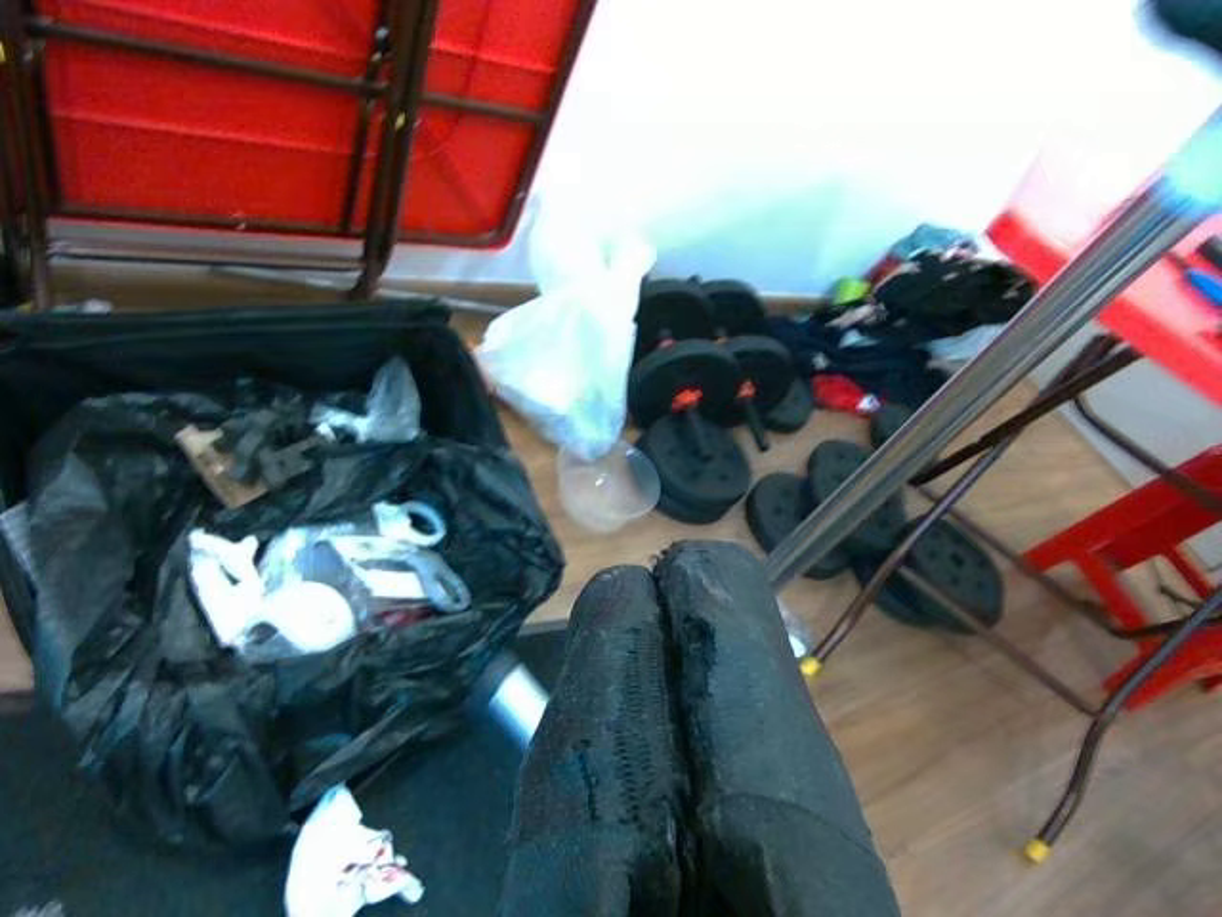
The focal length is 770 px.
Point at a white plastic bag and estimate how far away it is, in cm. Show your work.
Position in the image: (554, 354)
Endpoints: (533, 424), (620, 237)
Apparent span = √((620 - 533)² + (424 - 237)²) = 206 px
Actual span ≈ 31.4 cm
Distance from the camera = focal length · actual span / apparent span = 770 · 31.4 / 206 = 117.4 cm
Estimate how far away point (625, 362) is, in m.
1.157
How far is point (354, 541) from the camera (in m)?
0.800
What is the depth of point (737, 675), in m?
0.069
